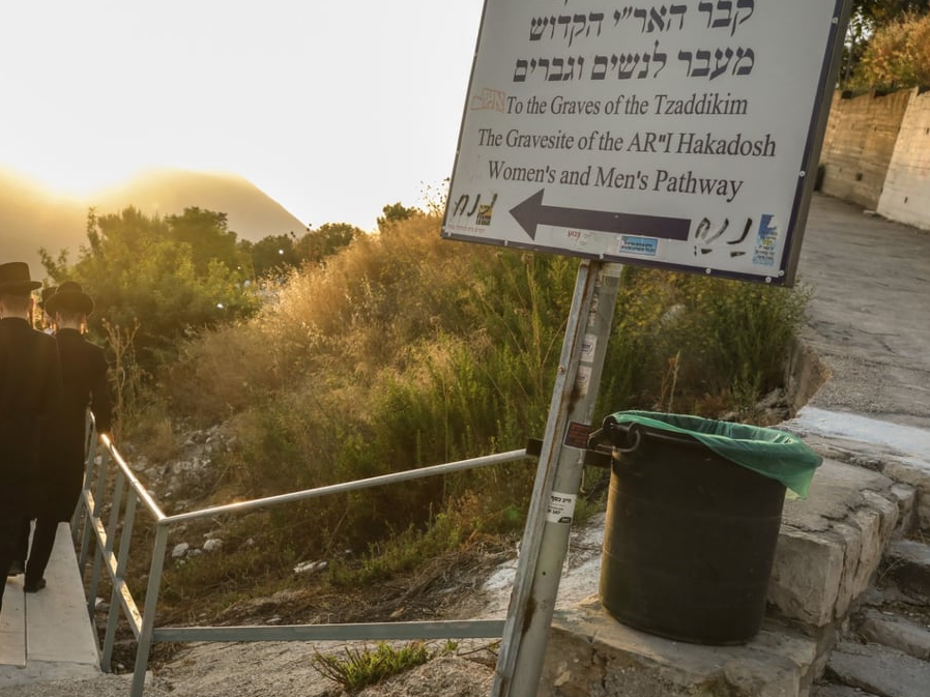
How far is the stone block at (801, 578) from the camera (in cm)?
375.0
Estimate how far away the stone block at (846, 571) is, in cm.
395.5
